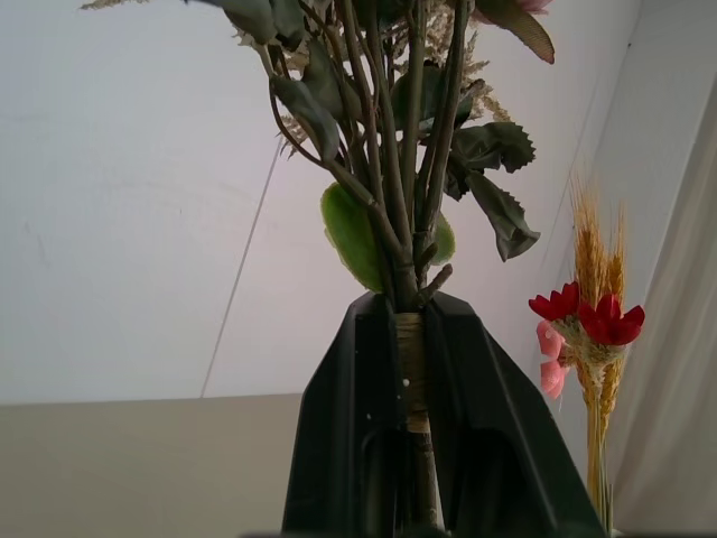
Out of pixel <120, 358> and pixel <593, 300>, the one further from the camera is pixel <120, 358>.
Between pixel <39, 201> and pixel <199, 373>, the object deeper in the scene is pixel <199, 373>.
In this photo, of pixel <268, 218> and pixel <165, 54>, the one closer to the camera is pixel <165, 54>.
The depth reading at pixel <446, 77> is 0.108 m.
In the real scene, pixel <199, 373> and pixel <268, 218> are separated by 0.256 m, point to point.
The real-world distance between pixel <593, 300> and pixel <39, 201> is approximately 0.512 m.
